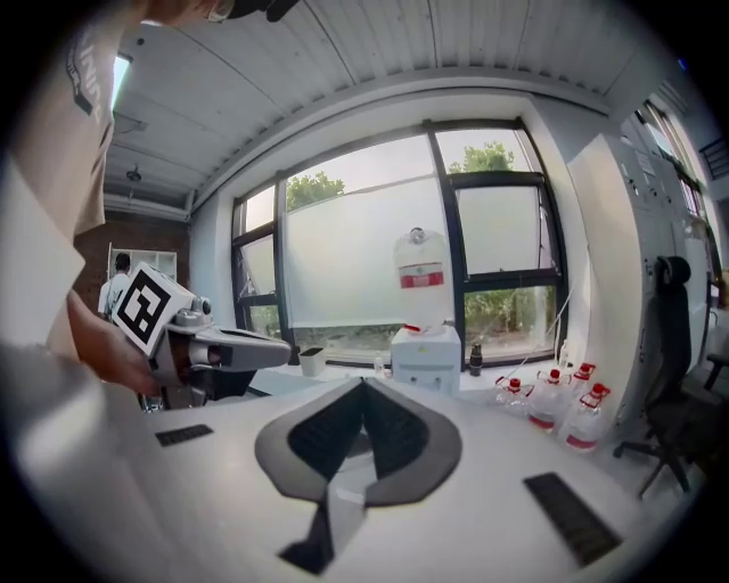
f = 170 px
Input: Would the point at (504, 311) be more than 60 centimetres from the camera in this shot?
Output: yes
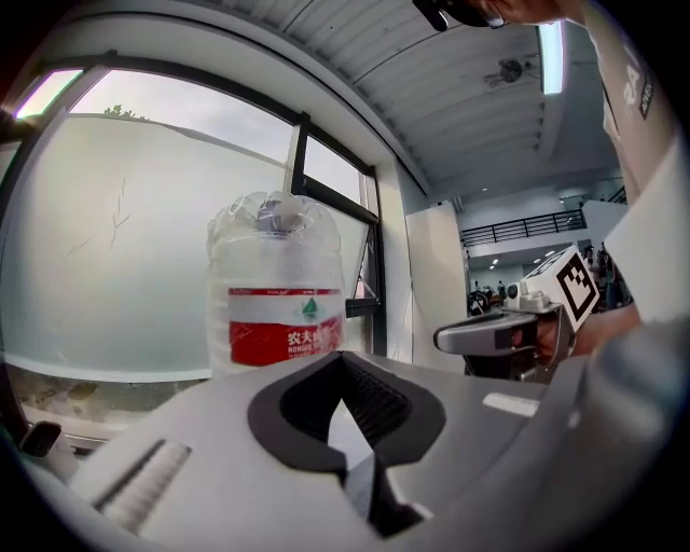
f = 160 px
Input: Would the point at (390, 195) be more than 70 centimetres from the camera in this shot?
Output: yes
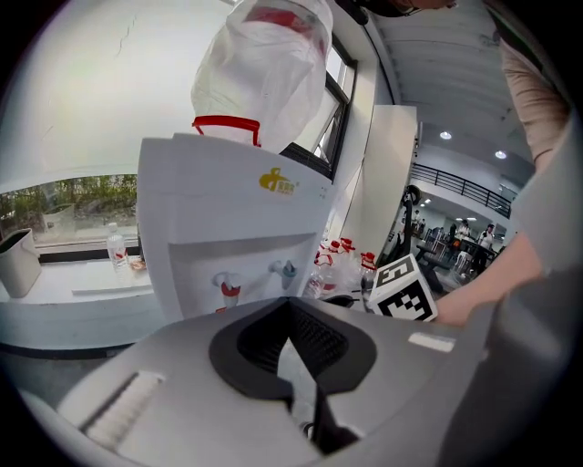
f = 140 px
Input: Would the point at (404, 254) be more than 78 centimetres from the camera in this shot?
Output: yes
